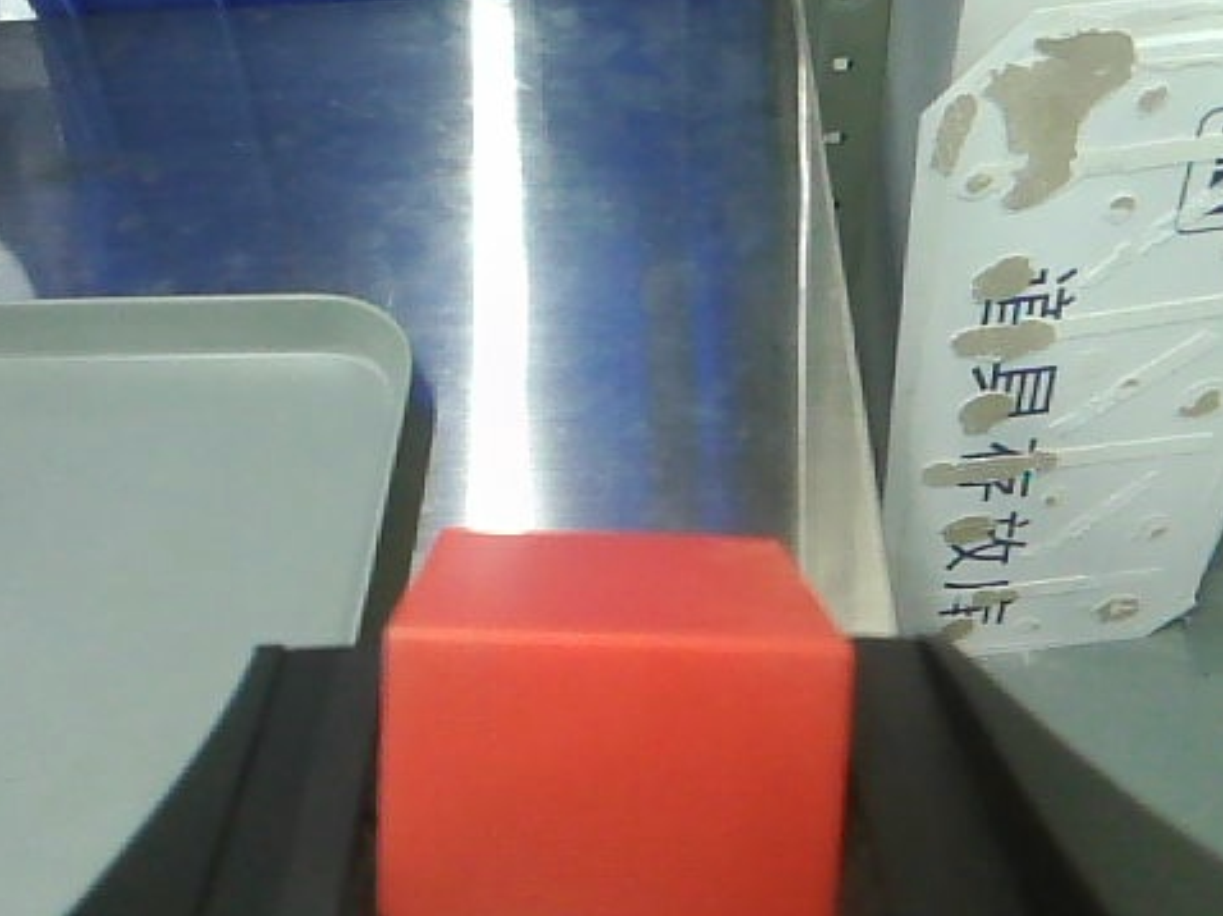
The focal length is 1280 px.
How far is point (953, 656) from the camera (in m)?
0.11
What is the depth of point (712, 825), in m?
0.09
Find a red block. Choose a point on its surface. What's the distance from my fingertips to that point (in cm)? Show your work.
Where the fingertips would meet: pixel (602, 708), depth ~ 12.0 cm
Red block: pixel (612, 797), depth ~ 8.7 cm
Forward = object depth - fingertip depth = 8.7 - 12.0 = -3.3 cm
Right of the fingertips ~ 0.1 cm
Down from the fingertips ~ -0.2 cm
Distance = sqrt(forward**2 + right**2 + down**2) = sqrt((-3.3)**2 + 0.1**2 + (-0.2)**2) = 3.3 cm
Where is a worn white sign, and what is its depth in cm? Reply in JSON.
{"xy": [1111, 303], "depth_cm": 89.5}
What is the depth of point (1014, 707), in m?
0.10
